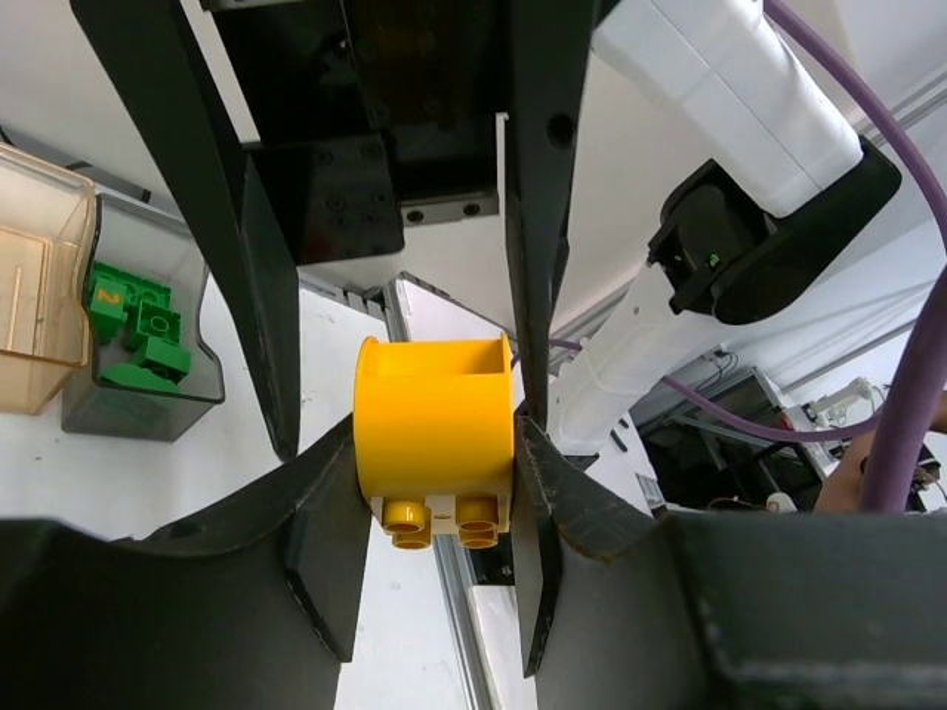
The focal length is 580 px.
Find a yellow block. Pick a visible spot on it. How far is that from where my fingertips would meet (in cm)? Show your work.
Where the fingertips would meet: at (441, 426), depth: about 14.9 cm
Yellow block: at (432, 414), depth: about 11.5 cm
Forward = object depth - fingertip depth = 11.5 - 14.9 = -3.4 cm
Right of the fingertips: about -0.1 cm
Down from the fingertips: about -0.6 cm
Distance = sqrt(forward^2 + right^2 + down^2) = sqrt((-3.4)^2 + (-0.1)^2 + (-0.6)^2) = 3.5 cm
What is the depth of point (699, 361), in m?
2.699
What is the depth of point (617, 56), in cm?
24.3
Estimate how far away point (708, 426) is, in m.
2.982
